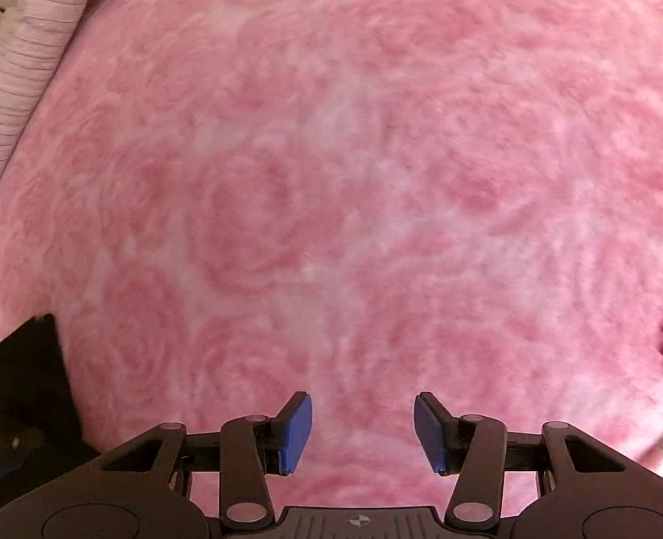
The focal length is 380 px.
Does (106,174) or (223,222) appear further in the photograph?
(106,174)

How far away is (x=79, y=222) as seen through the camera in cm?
36.6

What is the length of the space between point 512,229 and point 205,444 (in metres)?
0.185

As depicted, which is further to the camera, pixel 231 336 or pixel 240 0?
pixel 240 0

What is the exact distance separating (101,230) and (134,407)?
18.0 centimetres

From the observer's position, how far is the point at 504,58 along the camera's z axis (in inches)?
8.32

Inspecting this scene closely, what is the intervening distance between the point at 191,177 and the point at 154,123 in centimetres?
9.9

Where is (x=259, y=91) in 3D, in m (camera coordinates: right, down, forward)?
(-0.060, -0.145, 0.287)

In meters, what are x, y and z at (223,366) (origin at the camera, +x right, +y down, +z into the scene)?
(-0.076, 0.066, 0.256)

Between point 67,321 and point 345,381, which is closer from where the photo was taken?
point 345,381

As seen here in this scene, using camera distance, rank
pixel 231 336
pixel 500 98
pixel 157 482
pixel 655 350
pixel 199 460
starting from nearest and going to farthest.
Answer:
pixel 157 482, pixel 199 460, pixel 655 350, pixel 500 98, pixel 231 336

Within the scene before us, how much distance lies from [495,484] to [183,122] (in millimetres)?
356

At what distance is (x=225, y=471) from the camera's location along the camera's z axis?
67 millimetres

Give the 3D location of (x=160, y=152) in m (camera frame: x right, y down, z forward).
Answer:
(-0.160, -0.112, 0.324)

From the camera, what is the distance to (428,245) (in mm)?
214

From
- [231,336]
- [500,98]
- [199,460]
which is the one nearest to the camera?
[199,460]

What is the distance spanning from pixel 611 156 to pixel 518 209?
72 millimetres

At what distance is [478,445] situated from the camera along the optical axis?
75 millimetres

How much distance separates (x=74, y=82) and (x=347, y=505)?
0.636m

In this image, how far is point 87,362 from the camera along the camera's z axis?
1.083 ft

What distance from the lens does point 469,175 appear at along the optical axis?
0.210m

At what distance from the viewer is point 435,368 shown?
0.201 meters

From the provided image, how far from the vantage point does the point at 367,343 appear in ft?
0.717
